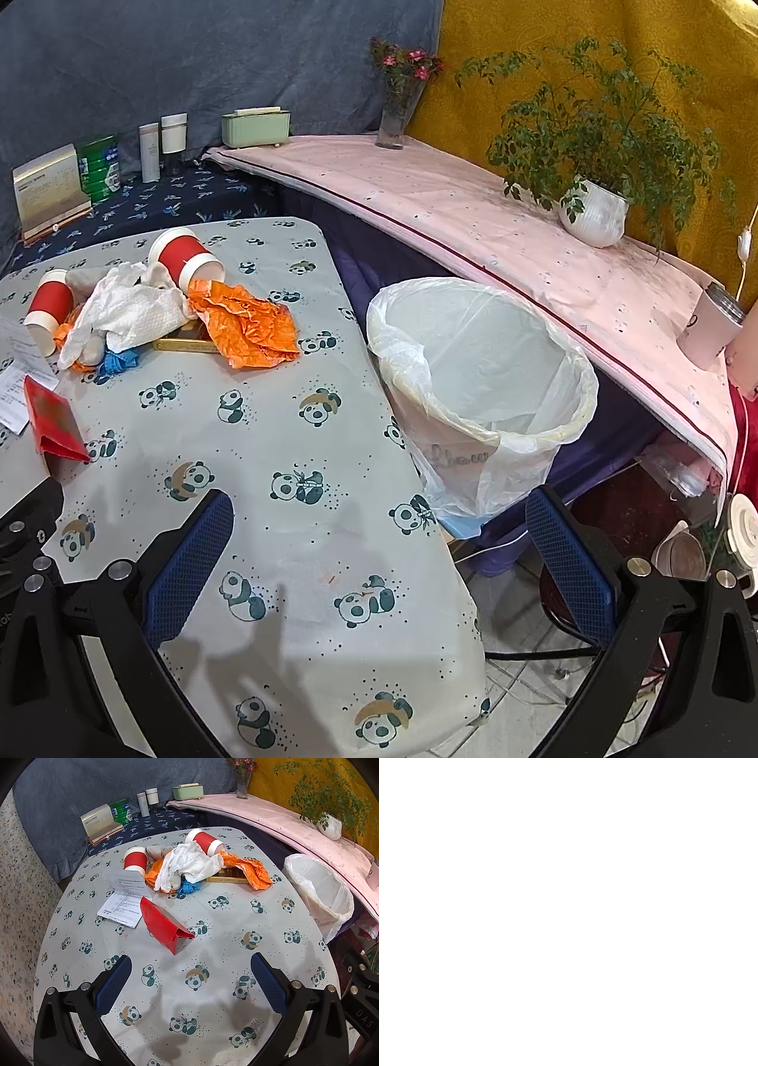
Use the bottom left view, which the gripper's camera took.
Which one is less deep in the scene, the glossy folded red card near (166,927) or point (113,919)?
[A] the glossy folded red card near (166,927) [B] point (113,919)
-> [A] the glossy folded red card near (166,927)
Give me the depth of the creased printed sheet near (123,902).
[A] 281 millimeters [B] 128 millimeters
-> [A] 281 millimeters
Let me know the depth of point (178,962).
[A] 203 millimeters [B] 324 millimeters
-> [A] 203 millimeters
How far does point (122,1024) lie from the point of view of this shot?
[A] 145 millimeters [B] 103 millimeters
-> [A] 145 millimeters
Point (195,966) is how far from the camera?
[A] 139 millimeters [B] 197 millimeters
-> [B] 197 millimeters
Point (221,870) — depth?
[A] 299 millimeters [B] 145 millimeters
-> [A] 299 millimeters
